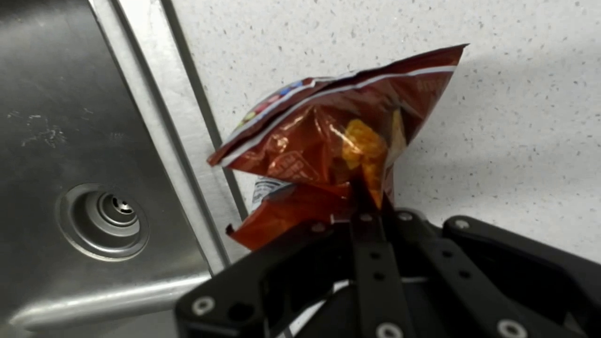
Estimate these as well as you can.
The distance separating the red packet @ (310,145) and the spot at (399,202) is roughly 15.6 cm.
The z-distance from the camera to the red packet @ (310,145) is 13.7 cm.
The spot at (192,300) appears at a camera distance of 8.7 cm.
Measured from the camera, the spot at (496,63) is 22.7 cm away.
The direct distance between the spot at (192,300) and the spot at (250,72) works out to 17.4 cm.
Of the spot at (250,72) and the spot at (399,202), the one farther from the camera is the spot at (399,202).
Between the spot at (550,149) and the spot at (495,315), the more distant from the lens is the spot at (550,149).
